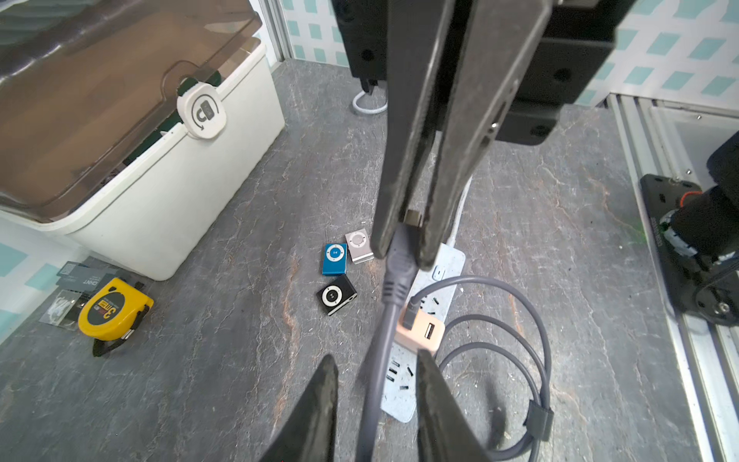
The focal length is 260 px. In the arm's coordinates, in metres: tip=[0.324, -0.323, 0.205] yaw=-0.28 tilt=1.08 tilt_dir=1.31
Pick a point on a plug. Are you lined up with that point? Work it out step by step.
Plug: pixel (422, 337)
Where the gripper would land if lowered vertically: (373, 370)
Error right in the picture ≈ 0.034 m
Error up in the picture ≈ 0.038 m
Picture right, in the arm's axes = (cos(yaw), sin(yaw)) = (cos(-0.28), sin(-0.28)) = (0.961, -0.276)
Picture up, in the arm's axes = (-sin(yaw), cos(yaw)) = (0.276, 0.961)
Move = error right × picture right + error up × picture up = 0.034 × (0.961, -0.276) + 0.038 × (0.276, 0.961) = (0.043, 0.027) m
New position = tip + move = (0.324, -0.323) + (0.043, 0.027) = (0.367, -0.296) m
Length of the move = √(0.043² + 0.027²) = 0.051 m
Lined up (within 0.02 m)? 0.051 ≥ 0.02, so no
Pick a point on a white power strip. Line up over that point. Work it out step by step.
White power strip: pixel (398, 393)
Where the gripper would land if lowered vertically: (373, 370)
Error right in the picture ≈ 0.014 m
Error up in the picture ≈ 0.003 m
Picture right, in the arm's axes = (cos(yaw), sin(yaw)) = (cos(-0.28), sin(-0.28)) = (0.961, -0.276)
Picture up, in the arm's axes = (-sin(yaw), cos(yaw)) = (0.276, 0.961)
Move = error right × picture right + error up × picture up = 0.014 × (0.961, -0.276) + 0.003 × (0.276, 0.961) = (0.014, -0.001) m
New position = tip + move = (0.324, -0.323) + (0.014, -0.001) = (0.338, -0.324) m
Length of the move = √(0.014² + (-0.001)²) = 0.014 m
Lined up before moving (within 0.02 m)? 0.014 < 0.02, so yes
